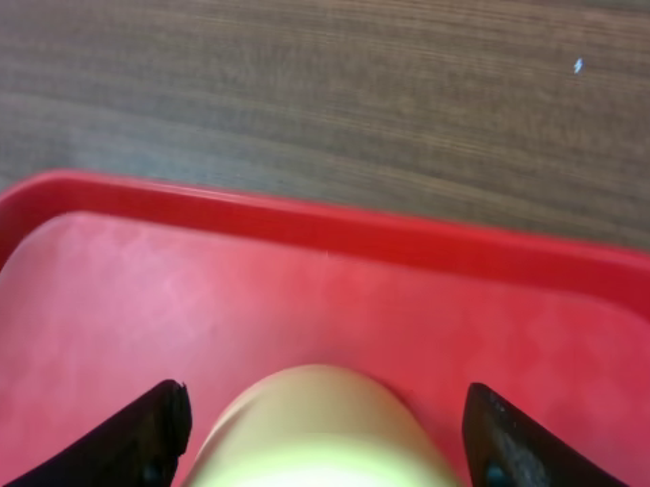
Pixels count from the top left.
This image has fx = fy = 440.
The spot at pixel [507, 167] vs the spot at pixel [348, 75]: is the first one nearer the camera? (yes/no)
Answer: Yes.
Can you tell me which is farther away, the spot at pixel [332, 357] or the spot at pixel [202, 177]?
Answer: The spot at pixel [202, 177].
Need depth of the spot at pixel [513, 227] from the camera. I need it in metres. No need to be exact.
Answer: 0.16 m.
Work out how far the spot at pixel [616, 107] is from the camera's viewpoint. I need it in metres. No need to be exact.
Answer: 0.17 m.
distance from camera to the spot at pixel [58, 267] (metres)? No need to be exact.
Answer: 0.19 m.
